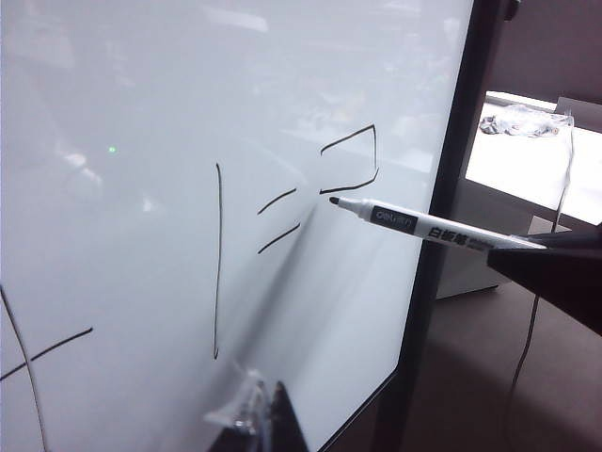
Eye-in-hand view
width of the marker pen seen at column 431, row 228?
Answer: 1.4 centimetres
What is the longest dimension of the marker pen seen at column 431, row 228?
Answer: 11.3 centimetres
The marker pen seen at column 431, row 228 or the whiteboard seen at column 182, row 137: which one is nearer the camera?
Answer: the whiteboard
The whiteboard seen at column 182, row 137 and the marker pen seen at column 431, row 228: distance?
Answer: 15.4 centimetres
